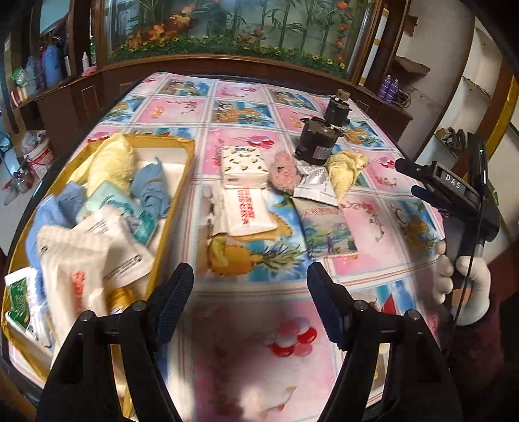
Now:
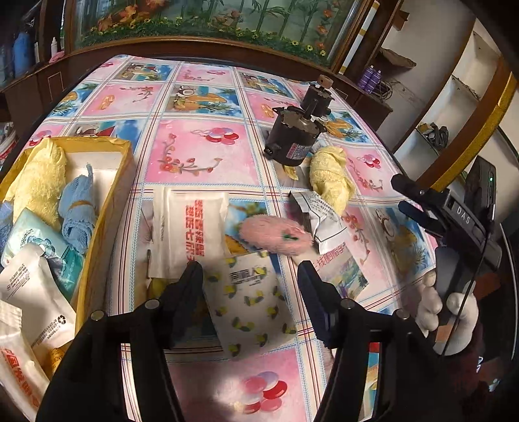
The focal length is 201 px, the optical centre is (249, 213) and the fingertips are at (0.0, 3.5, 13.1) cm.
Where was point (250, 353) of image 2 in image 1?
[289, 296]
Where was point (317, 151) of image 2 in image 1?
[336, 153]
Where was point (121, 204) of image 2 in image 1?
[187, 185]
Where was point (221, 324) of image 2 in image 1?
[268, 273]
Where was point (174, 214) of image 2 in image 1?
[230, 194]
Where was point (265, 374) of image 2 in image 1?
[299, 319]
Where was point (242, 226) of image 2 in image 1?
[280, 205]
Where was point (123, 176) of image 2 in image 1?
[191, 164]
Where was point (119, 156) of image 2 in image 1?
[183, 152]
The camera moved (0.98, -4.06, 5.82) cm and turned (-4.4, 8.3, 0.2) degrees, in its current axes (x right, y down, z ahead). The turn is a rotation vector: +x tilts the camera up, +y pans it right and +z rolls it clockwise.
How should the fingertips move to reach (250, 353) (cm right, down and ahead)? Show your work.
Same point in image 1: (289, 296)
Lens distortion: too large to triangulate
Estimated depth ≈ 12.3 cm
Right of the camera ≈ 0.1 cm
Down from the camera ≈ 10.5 cm
From the fingertips = (right, down, depth) - fingertips = (0.1, 10.5, 12.3) - (0.0, 3.5, 13.1) = (0.1, 7.0, -0.8) cm
Between the fingers? no
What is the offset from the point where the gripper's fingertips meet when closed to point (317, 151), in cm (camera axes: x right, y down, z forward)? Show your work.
Same point in image 1: (336, 153)
Lens distortion: too large to triangulate
Estimated depth ≈ 24.7 cm
Right of the camera ≈ 9.1 cm
Down from the camera ≈ -8.2 cm
From the fingertips = (right, down, depth) - fingertips = (9.1, -8.2, 24.7) - (0.0, 3.5, 13.1) = (9.1, -11.7, 11.6) cm
Between the fingers? no
